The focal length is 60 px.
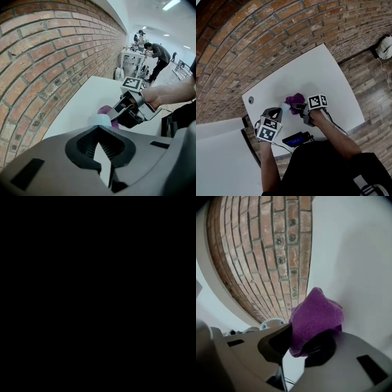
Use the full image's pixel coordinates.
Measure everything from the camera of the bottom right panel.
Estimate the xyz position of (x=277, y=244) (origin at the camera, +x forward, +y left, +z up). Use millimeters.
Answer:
(223, 84, 236)

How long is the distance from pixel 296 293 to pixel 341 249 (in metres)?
0.37

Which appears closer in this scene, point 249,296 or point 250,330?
point 250,330

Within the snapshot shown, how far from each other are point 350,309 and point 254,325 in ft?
3.23

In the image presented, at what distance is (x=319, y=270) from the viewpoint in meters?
0.20

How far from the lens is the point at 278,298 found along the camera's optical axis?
46.3cm

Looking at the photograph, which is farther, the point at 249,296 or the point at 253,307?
the point at 253,307

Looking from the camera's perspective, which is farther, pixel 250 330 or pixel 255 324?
pixel 255 324

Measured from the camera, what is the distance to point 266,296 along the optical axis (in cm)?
45.4

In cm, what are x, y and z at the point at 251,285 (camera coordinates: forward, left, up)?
(37.5, 31.1, 6.1)

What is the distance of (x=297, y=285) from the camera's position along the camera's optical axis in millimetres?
383

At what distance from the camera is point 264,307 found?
1.828 ft

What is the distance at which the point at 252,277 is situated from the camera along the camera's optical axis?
0.33 m

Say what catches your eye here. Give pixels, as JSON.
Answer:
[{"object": "fan", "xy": [271, 323]}]

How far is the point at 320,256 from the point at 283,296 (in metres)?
0.37

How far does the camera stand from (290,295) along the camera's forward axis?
0.45 meters

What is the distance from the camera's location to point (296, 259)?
0.895 feet

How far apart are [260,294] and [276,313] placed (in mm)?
317
